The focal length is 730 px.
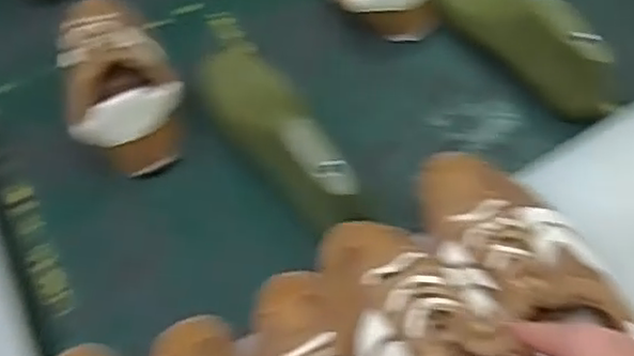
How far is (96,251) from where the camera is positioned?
2.278ft

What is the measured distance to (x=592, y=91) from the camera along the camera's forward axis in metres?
0.652

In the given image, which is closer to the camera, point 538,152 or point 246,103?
point 538,152

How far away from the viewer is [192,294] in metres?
0.740

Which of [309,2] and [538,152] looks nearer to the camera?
[538,152]

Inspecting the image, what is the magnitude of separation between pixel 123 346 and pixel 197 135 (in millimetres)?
210

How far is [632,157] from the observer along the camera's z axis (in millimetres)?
647

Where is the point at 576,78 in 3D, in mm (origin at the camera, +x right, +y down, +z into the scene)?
(242, -92, 659)

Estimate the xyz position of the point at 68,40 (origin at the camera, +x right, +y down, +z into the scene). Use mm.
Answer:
(-261, -147, 780)

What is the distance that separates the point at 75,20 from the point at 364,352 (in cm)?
50.4

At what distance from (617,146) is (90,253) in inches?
19.39

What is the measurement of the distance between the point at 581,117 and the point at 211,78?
0.379 meters

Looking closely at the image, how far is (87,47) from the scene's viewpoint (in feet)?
2.479

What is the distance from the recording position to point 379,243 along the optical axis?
549mm

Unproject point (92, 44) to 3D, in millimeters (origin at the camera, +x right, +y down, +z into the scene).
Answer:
(-230, -139, 757)

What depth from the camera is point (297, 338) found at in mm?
540

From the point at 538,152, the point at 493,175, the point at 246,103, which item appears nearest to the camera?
the point at 493,175

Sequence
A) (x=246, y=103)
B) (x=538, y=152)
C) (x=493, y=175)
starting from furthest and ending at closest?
(x=246, y=103), (x=538, y=152), (x=493, y=175)

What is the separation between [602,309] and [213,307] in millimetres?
386

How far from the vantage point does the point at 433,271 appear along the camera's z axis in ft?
1.656

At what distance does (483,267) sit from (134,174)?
1.155 feet

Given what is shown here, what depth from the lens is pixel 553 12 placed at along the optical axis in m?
0.676

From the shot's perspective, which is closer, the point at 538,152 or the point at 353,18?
the point at 538,152
